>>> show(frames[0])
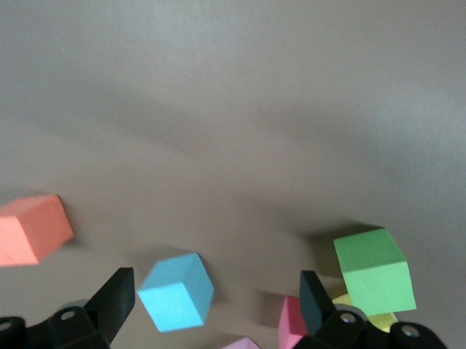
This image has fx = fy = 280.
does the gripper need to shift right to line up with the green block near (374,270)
yes
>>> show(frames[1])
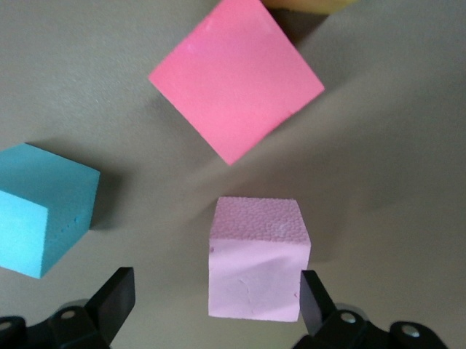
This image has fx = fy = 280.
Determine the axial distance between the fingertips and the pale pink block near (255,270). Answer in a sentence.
Only counting the approach direction, the pale pink block near (255,270) is forward of the fingertip plane by 1 cm.
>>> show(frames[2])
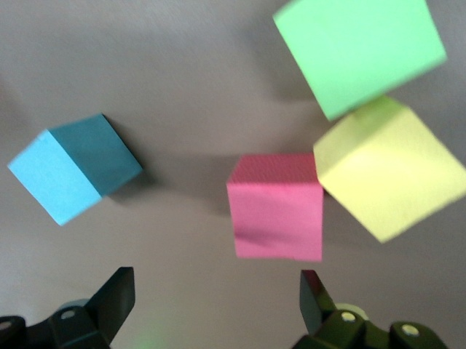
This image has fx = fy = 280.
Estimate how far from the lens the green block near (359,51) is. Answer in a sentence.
The camera depth at the green block near (359,51) is 14 cm.
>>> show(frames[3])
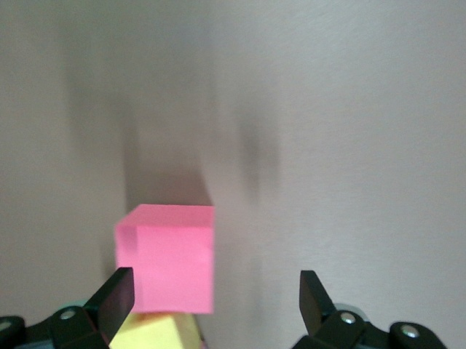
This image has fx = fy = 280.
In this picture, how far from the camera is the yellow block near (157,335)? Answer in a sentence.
Judging by eye, the yellow block near (157,335) is 18 cm from the camera.
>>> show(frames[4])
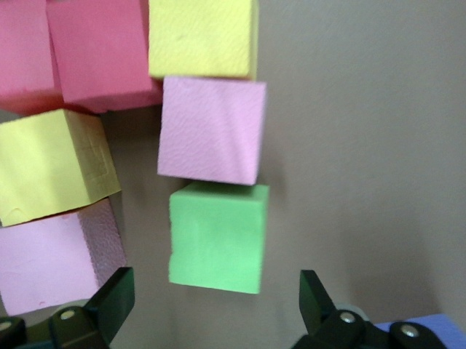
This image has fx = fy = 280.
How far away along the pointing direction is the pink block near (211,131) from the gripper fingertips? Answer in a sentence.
Ignoring sideways offset, the pink block near (211,131) is ahead of the fingertips along the approach axis by 1 cm.
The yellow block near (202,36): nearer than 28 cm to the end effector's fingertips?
yes
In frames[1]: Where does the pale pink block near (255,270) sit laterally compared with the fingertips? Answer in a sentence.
The lateral shift required before the jaws line up with the pale pink block near (255,270) is 2 cm to the right.
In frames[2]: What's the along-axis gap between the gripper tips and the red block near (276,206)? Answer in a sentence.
Along the tool axis, the red block near (276,206) sits beyond the tool tip by 2 cm.
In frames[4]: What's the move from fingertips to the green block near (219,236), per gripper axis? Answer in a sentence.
Using the gripper's own axes, the move from the fingertips to the green block near (219,236) is 0 cm to the right, 3 cm up and 1 cm forward.
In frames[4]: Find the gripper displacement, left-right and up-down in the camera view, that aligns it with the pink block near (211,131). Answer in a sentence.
In its own frame, the gripper should go toward the pink block near (211,131) by 0 cm to the left and 9 cm up.
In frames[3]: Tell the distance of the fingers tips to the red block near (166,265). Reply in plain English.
Distance from the fingertips to the red block near (166,265): 3 cm.
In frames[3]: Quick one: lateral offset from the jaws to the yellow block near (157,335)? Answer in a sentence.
The off-center distance of the yellow block near (157,335) from the gripper centerline is 4 cm to the left.
